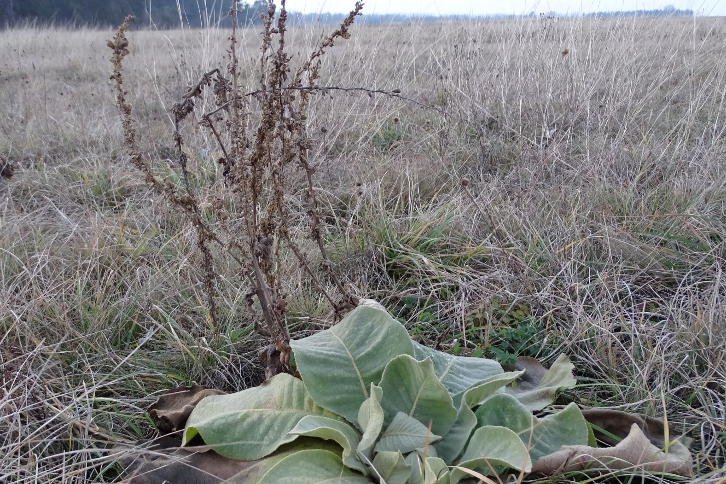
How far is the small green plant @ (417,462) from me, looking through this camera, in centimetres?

67.7

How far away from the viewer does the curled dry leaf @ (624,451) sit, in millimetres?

675

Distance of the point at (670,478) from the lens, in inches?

27.7

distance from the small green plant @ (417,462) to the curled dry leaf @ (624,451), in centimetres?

20.0

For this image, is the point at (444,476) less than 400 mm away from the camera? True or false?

false

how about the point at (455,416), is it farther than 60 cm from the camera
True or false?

true

